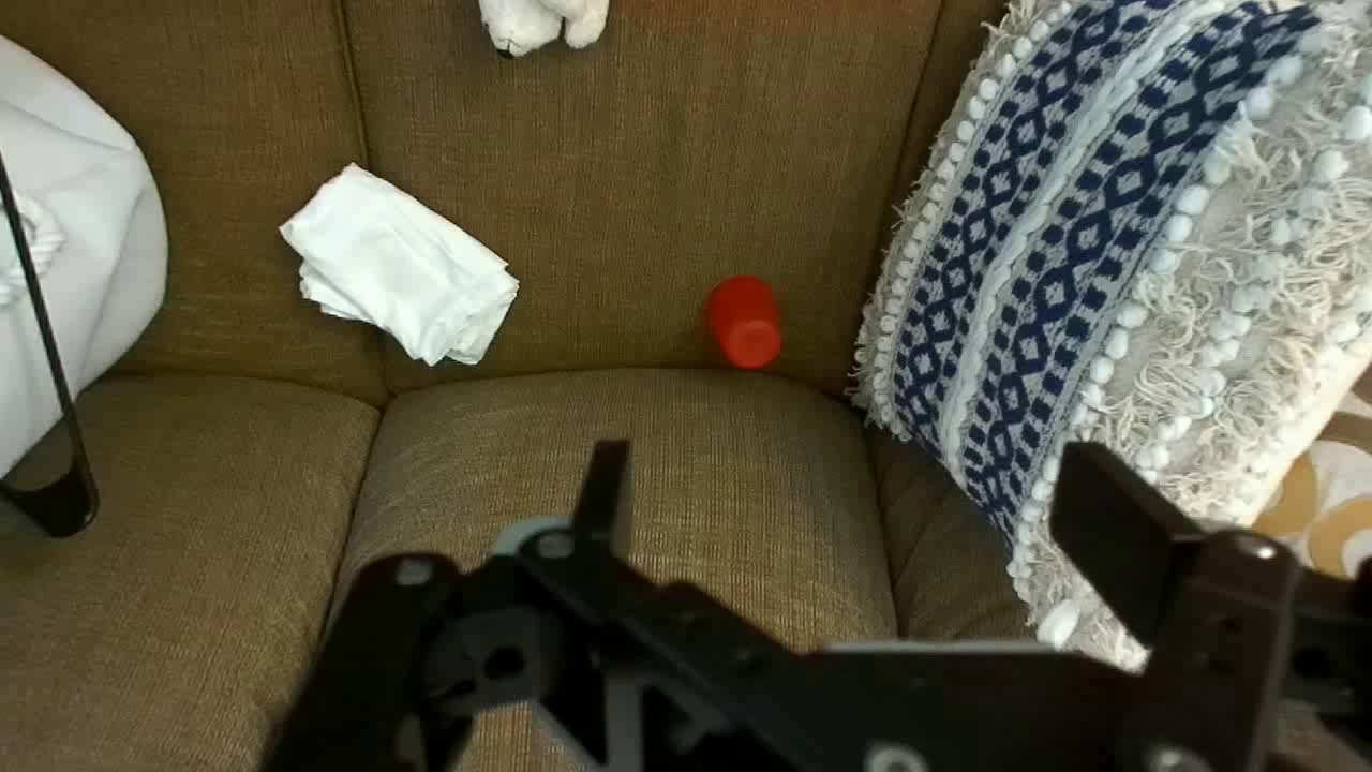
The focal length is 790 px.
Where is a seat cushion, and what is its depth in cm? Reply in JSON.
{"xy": [755, 491], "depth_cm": 74.3}
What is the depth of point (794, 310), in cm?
84.9
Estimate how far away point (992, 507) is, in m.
0.639
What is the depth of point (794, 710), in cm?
7.5
